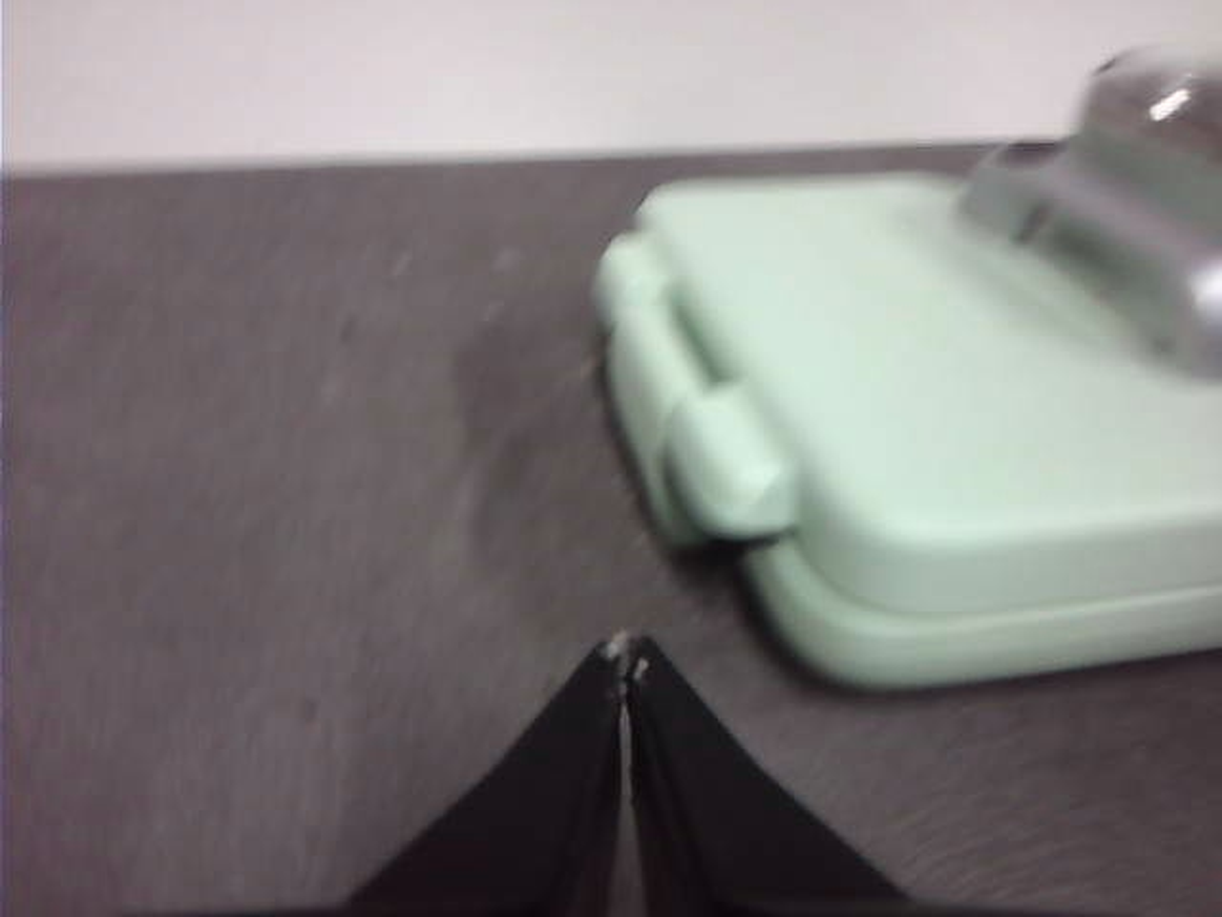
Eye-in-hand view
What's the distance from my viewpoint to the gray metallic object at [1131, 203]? About 30.4 centimeters.
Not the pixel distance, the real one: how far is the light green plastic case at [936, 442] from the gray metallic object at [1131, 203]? About 13.2 centimeters.
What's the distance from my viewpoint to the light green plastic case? About 25.0 centimeters.
